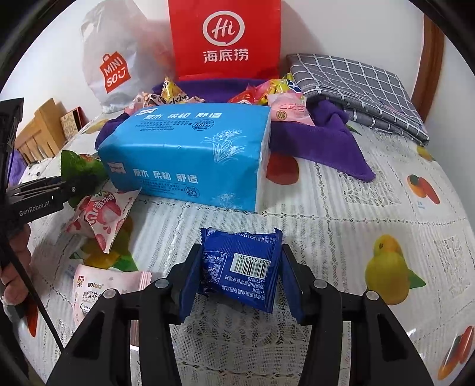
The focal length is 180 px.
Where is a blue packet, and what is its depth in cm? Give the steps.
Location: (242, 267)
Endpoints: (202, 270), (278, 270)
Span in the image = 278 − 202 = 76 px
Actual span ≈ 4.5 cm
Distance = focal length × actual span ÷ span in the image = 180 × 4.5 ÷ 76 = 10.7 cm
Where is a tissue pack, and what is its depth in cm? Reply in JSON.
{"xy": [190, 154], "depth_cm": 11.6}
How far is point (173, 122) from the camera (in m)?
0.131
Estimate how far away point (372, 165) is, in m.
0.188
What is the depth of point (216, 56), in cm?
28.6
